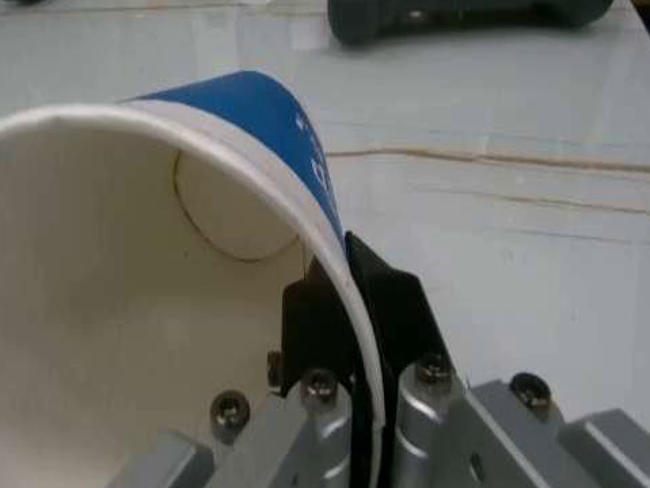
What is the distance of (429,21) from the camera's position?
15.14 inches

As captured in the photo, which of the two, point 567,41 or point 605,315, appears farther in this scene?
point 567,41

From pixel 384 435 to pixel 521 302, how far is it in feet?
0.34

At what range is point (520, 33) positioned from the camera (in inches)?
14.29

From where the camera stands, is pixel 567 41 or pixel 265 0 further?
pixel 265 0

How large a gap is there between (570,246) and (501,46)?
18.7 centimetres

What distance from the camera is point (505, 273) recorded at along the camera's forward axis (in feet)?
0.62

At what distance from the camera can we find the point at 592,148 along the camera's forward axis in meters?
0.25

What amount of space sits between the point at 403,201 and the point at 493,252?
0.05 metres

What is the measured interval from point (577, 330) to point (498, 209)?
61mm

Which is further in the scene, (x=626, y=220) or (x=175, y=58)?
(x=175, y=58)

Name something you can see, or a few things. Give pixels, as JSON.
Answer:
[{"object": "cup", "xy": [109, 342]}]

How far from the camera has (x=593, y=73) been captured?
313 mm

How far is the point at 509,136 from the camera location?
0.857ft

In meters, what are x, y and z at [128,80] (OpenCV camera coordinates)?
(-0.150, -0.093, 0.326)

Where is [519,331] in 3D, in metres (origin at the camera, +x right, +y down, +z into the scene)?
(0.071, 0.024, 0.168)

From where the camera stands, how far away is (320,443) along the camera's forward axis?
0.08 meters

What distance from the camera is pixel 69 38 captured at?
1.284ft
